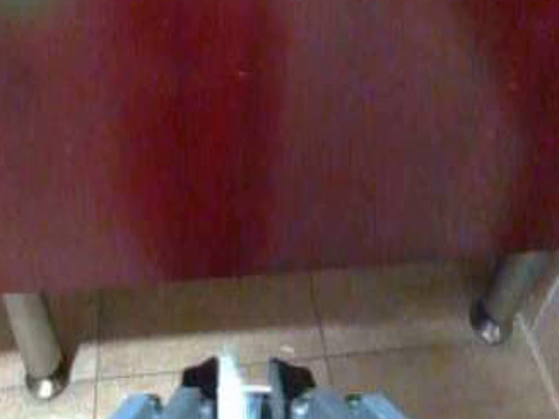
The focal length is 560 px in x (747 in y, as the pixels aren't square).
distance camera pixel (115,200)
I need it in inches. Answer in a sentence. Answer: Measured from the camera, pixel (115,200) is 19.4 inches away.
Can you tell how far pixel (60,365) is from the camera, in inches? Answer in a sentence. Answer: The distance between the lens and pixel (60,365) is 27.2 inches.
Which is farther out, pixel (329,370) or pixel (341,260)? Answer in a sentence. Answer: Between pixel (329,370) and pixel (341,260), the greater distance from the camera belongs to pixel (329,370).
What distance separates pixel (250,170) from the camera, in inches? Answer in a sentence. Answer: From where the picture was taken, pixel (250,170) is about 19.7 inches away.
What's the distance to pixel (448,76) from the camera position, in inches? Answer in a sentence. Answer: From the lens, pixel (448,76) is about 19.0 inches away.
